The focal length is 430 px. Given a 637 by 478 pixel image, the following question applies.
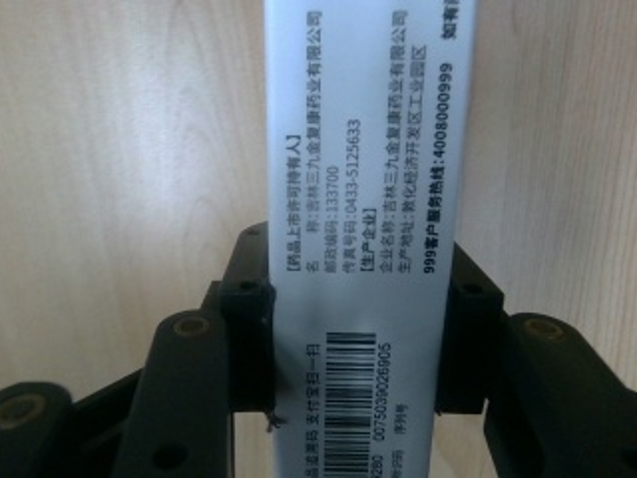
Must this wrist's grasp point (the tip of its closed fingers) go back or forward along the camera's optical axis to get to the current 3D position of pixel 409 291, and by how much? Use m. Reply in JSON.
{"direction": "back", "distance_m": 0.037}

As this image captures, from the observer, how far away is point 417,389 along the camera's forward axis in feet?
0.266

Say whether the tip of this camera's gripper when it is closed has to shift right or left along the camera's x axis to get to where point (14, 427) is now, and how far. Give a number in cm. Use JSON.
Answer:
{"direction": "left", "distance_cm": 4.2}

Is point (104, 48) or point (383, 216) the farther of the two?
point (104, 48)

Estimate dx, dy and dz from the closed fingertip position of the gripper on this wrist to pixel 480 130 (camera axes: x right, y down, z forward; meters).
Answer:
(0.064, -0.052, 0.070)

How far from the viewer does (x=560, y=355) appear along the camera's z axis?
6.8 cm

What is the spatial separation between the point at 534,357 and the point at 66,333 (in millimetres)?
211

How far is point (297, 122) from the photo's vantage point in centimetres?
6.8

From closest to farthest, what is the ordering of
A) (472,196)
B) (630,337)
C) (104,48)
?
(104,48)
(472,196)
(630,337)

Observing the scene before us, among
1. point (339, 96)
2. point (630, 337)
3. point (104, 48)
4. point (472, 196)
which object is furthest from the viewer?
point (630, 337)

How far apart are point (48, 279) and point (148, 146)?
82mm

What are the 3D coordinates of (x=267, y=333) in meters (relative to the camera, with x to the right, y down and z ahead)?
(-0.009, 0.017, 0.077)

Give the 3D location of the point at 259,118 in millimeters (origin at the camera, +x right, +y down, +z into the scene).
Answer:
(-24, -49, 177)

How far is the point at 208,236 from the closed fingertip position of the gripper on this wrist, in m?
0.096

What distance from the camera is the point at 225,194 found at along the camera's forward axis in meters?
0.186

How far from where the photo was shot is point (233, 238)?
193 millimetres

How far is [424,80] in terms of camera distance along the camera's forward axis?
0.217 ft

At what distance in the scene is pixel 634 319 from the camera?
0.215m

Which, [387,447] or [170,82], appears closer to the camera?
[387,447]

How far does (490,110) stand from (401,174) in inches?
5.14

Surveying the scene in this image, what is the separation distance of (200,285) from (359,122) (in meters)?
0.151

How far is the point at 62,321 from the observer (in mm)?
203

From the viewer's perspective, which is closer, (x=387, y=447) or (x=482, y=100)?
(x=387, y=447)

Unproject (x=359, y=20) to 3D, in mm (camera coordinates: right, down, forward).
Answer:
(6, -32, 64)

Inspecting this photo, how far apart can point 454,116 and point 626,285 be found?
7.54 inches

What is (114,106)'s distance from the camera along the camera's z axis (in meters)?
0.172

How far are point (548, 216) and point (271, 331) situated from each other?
16.4 cm
